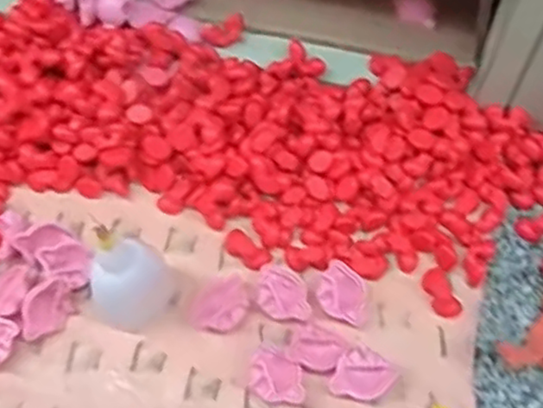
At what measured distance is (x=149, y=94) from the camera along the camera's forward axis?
0.455 metres

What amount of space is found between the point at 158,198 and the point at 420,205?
167 millimetres

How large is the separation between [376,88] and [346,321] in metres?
0.158

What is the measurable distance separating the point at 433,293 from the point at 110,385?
198 millimetres

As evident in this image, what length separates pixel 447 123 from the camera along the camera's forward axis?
0.424 meters

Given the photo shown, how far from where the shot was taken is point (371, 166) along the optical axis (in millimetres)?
420

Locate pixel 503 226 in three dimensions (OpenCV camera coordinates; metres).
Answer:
(0.149, 0.015, 0.429)

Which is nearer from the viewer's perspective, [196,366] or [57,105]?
[196,366]

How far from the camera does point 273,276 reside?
1.315 ft

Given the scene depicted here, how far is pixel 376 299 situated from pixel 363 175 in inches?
3.04

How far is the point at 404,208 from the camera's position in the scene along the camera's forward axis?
42.1cm

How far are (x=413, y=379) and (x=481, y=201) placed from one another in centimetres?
12.5

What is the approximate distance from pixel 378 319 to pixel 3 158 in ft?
0.846

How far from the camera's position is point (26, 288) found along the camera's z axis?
0.397 meters

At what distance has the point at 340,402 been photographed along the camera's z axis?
0.374 metres

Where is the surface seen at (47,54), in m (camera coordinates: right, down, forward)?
(-0.146, -0.097, 0.443)

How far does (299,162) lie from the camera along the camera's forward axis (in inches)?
16.89

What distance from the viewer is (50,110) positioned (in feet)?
1.436

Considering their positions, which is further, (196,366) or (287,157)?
(287,157)

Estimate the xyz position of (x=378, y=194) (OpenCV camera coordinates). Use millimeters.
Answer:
(67, -6, 416)
